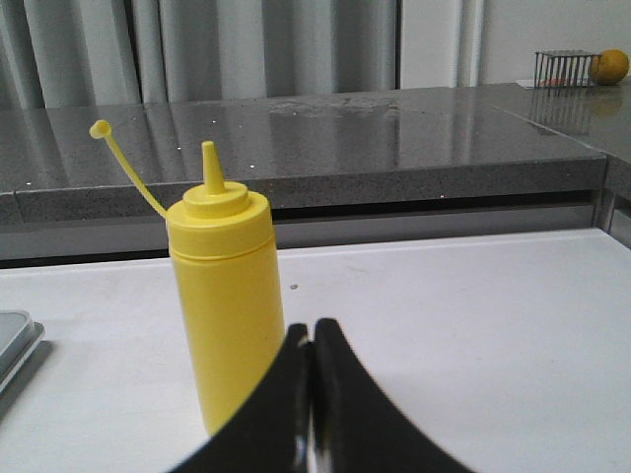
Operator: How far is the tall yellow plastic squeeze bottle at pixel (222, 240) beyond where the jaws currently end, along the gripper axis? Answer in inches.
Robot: 5.9
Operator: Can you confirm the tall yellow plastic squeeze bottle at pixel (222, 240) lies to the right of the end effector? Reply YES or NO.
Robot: NO
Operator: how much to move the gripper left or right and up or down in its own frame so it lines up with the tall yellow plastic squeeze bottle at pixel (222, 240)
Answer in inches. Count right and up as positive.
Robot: [-2.1, -1.2]
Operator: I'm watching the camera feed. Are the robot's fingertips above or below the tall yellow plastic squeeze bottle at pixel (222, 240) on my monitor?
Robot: below
